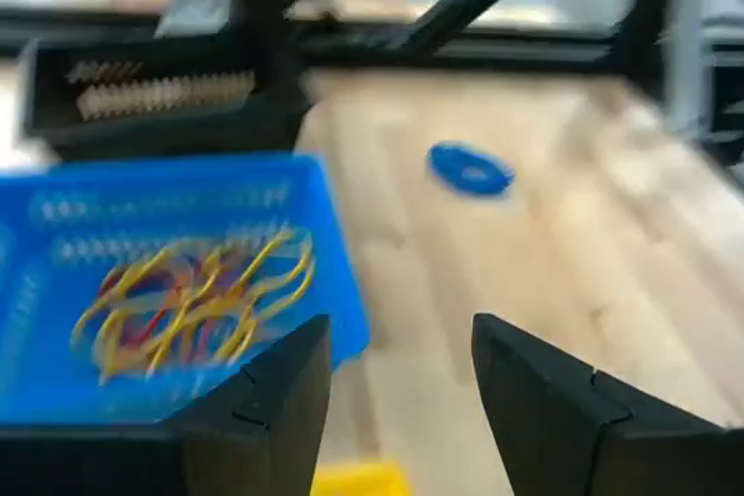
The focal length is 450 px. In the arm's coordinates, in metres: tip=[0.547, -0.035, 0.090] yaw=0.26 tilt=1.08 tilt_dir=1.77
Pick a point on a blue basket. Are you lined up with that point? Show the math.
Blue basket: pixel (156, 291)
Going straight down, the gripper lands at: (363, 460)
Gap right in the image ≈ -0.103 m
Gap up in the image ≈ 0.072 m
Image right, in the arm's axes = (cos(yaw), sin(yaw)) = (cos(0.26), sin(0.26)) = (0.966, 0.257)
Image up, in the arm's axes = (-sin(yaw), cos(yaw)) = (-0.257, 0.966)
Move = gap right × image right + gap up × image up = -0.103 × (0.966, 0.257) + 0.072 × (-0.257, 0.966) = (-0.118, 0.043) m
New position = tip + move = (0.547, -0.035) + (-0.118, 0.043) = (0.429, 0.008) m
Distance to move = √((-0.118)² + 0.043²) = 0.126 m
Lined up (within 0.02 m)? 0.126 ≥ 0.02, so no
